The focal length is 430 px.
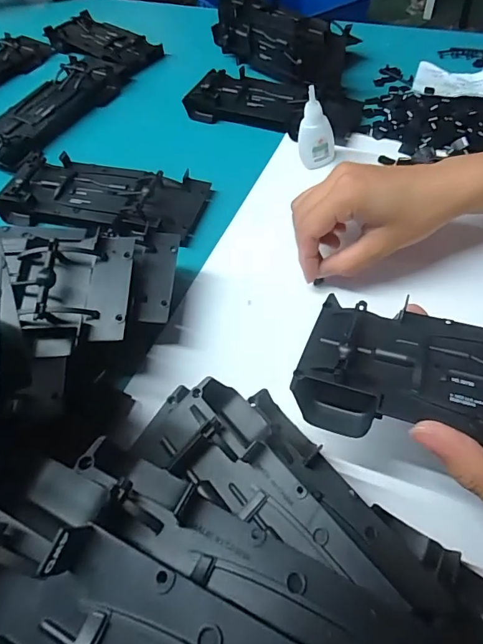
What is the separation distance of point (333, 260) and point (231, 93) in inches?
10.70

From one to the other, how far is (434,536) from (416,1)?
2.697m

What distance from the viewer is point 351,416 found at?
233 mm

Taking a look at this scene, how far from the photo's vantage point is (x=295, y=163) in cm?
41.2

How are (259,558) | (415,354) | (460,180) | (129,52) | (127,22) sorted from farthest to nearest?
1. (127,22)
2. (129,52)
3. (460,180)
4. (415,354)
5. (259,558)

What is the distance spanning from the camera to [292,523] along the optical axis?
0.668 feet

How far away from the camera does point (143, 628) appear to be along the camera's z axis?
0.425 feet

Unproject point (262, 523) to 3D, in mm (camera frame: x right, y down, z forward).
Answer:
(11, 82, 207)

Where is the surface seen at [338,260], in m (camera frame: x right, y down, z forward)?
(0.070, -0.046, 0.303)

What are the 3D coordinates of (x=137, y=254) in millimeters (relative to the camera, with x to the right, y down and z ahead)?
(-74, -52, 320)

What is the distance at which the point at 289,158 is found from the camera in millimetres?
416

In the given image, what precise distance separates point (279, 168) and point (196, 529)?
1.087ft

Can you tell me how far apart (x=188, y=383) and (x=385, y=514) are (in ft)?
0.471

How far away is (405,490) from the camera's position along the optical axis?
0.858 ft

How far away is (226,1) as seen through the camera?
1.543 feet

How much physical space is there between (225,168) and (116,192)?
0.806 feet

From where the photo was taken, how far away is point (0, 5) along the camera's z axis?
2.337 feet

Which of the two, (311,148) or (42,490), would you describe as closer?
(42,490)

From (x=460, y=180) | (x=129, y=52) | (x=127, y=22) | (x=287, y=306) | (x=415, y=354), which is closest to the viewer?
(x=415, y=354)

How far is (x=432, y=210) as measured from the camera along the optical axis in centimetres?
27.2

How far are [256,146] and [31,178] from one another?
297 mm

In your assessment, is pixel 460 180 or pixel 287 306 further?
pixel 287 306

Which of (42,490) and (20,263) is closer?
(42,490)
